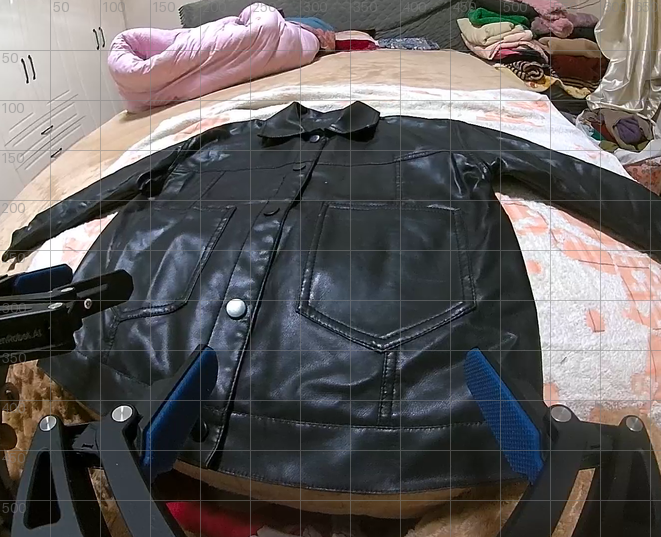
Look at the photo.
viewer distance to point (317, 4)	149.6 cm
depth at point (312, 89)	69.7 cm
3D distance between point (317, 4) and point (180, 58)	128.4 cm
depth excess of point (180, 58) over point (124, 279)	69.1 cm
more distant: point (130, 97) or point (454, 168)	Point (130, 97)
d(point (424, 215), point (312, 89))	60.6 cm
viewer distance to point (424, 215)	27.6 cm
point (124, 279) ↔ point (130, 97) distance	136.8 cm
